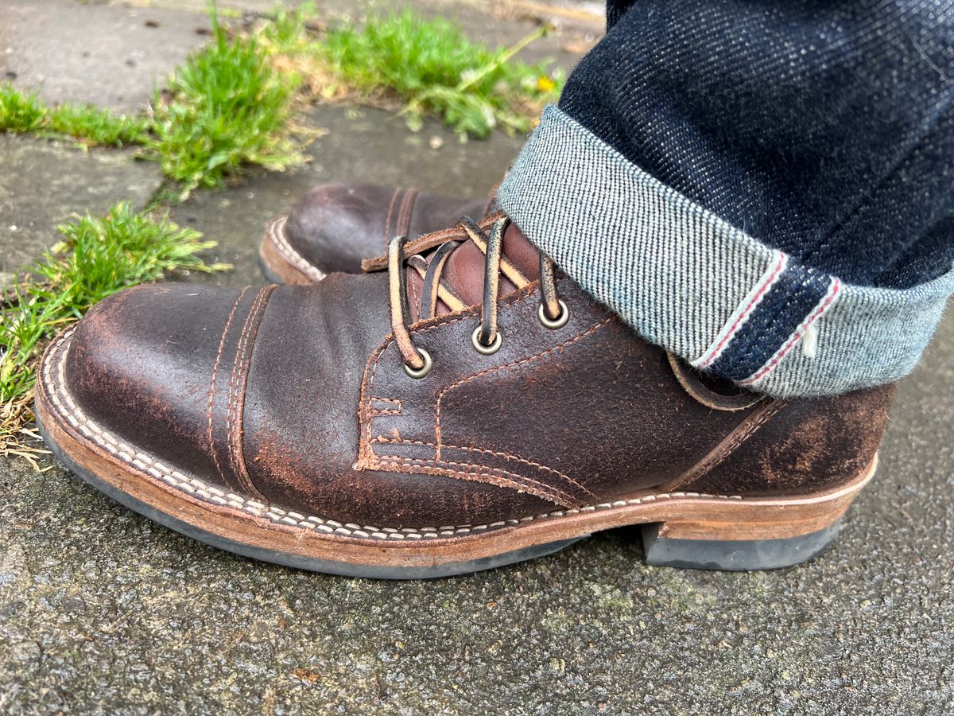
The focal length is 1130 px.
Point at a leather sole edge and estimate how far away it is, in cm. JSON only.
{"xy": [425, 549], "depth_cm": 40.7}
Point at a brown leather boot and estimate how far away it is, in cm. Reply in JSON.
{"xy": [437, 421], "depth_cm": 39.2}
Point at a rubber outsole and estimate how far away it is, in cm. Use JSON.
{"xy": [288, 557], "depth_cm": 40.2}
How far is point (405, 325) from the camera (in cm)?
39.2
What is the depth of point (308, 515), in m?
0.402
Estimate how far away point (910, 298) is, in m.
0.364
